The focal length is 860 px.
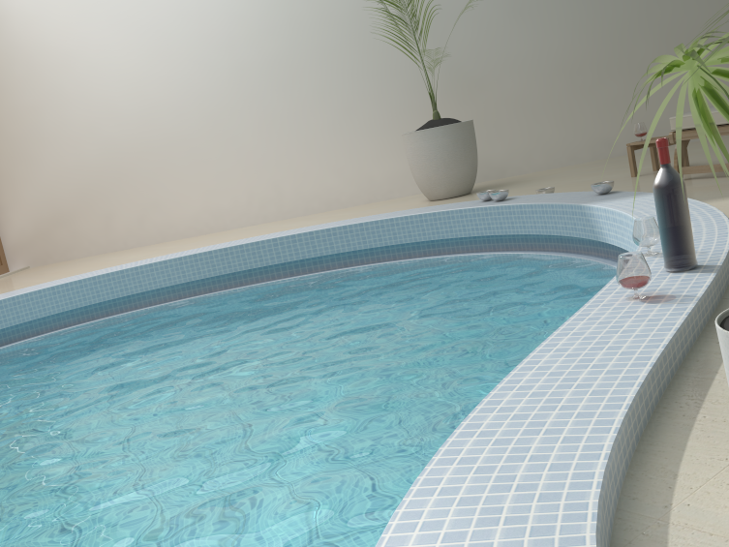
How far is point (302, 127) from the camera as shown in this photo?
8765mm

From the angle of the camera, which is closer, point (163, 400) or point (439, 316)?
point (163, 400)

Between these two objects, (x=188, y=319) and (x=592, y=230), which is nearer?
(x=592, y=230)

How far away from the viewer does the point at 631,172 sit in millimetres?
6392

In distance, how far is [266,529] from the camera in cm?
232

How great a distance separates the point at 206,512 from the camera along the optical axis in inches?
99.1

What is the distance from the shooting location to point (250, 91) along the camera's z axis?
8.76 meters

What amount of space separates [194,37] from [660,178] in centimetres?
690

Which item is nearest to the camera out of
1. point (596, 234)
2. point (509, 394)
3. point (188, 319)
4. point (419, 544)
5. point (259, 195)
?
point (419, 544)

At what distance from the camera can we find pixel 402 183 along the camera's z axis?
8748 mm

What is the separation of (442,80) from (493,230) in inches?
126

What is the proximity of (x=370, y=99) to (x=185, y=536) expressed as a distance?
265 inches

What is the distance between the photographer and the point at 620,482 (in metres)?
1.55

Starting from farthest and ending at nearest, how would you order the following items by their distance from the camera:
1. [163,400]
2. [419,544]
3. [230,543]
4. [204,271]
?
[204,271] > [163,400] > [230,543] > [419,544]

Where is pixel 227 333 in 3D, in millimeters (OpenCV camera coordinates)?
(-788, 346, 5021)

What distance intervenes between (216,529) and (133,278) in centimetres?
439

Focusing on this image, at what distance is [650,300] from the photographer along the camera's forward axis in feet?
8.15

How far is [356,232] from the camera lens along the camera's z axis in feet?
21.0

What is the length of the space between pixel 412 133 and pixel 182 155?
8.97 ft

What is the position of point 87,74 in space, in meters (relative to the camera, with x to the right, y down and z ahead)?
(-2.85, -2.06, 8.93)

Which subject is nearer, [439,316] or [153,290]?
[439,316]

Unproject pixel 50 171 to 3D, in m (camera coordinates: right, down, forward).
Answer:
(-3.30, -1.07, 9.17)

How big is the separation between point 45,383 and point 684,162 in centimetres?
459
